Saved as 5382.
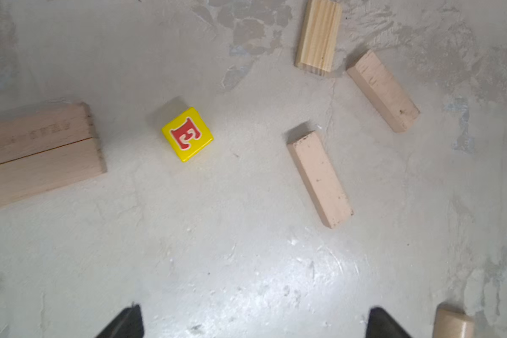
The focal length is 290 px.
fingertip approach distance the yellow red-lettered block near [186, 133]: 12.8 cm
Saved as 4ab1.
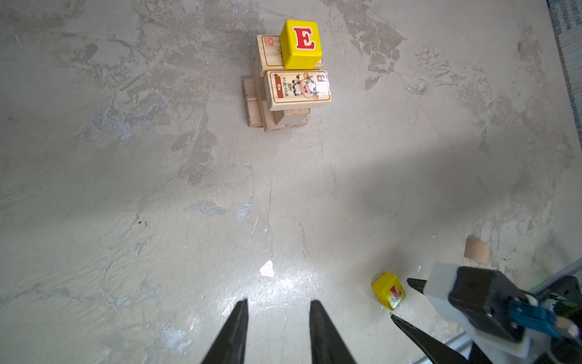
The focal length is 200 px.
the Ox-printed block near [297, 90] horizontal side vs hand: right
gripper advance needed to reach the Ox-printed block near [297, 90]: 13.6 cm
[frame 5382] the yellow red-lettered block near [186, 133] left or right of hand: left
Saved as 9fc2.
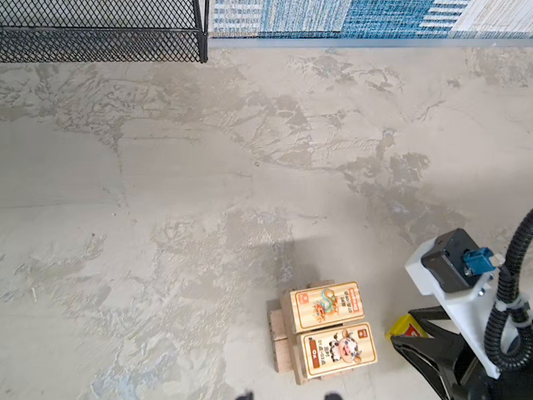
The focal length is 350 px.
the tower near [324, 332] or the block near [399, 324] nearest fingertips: the tower
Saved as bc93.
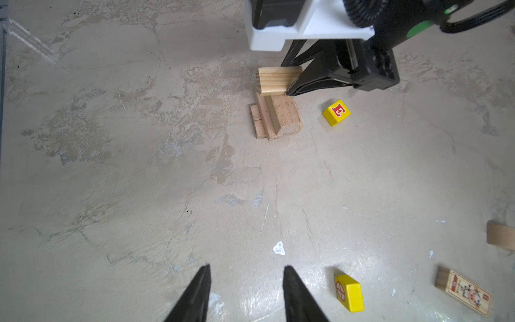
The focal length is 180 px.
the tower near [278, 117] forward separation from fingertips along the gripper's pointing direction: 17.6 cm
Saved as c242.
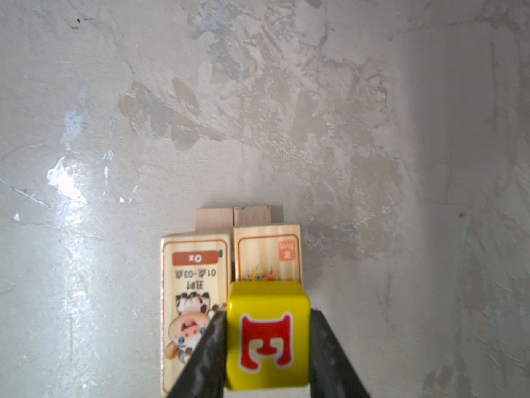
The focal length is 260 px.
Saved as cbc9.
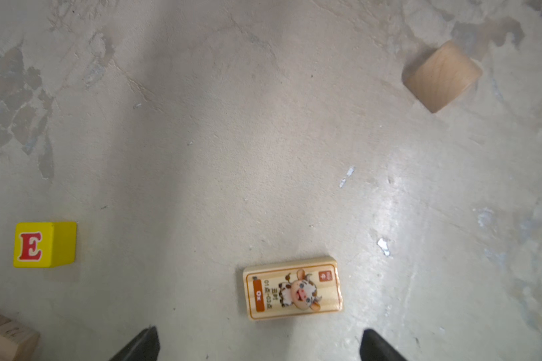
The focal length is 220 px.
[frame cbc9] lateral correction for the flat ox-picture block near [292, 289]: right 2.2 cm
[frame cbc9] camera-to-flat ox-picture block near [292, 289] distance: 14.0 cm
